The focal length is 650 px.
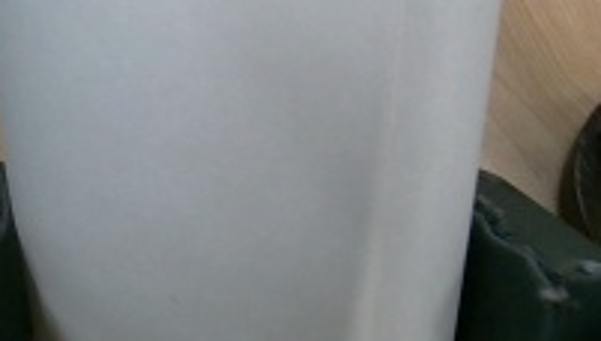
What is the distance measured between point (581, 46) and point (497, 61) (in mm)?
28

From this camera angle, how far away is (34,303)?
0.250ft

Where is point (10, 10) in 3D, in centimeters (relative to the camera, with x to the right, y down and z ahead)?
(-2.8, -1.6, 5.9)

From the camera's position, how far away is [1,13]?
0.060m

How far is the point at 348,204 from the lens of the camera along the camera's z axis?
64 millimetres

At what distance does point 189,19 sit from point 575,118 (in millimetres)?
193

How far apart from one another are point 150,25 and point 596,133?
17.9 cm

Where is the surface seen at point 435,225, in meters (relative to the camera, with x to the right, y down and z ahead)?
(0.013, 0.006, 0.071)

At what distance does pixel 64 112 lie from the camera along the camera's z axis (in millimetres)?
60

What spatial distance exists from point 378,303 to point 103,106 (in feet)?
0.113

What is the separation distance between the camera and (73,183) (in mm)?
63

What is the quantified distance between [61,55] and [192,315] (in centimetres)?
2.9

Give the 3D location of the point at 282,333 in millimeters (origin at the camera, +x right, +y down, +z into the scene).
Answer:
(-2, 17, 67)

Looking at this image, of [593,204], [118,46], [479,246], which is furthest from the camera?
[593,204]

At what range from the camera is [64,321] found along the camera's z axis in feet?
0.237

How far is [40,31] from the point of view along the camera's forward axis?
58mm

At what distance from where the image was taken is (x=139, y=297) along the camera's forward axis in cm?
6.6

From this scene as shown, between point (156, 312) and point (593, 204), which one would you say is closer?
point (156, 312)

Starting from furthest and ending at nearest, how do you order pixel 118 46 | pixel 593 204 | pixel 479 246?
pixel 593 204, pixel 479 246, pixel 118 46

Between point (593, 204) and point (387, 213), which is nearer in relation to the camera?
point (387, 213)

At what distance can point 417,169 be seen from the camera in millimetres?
66
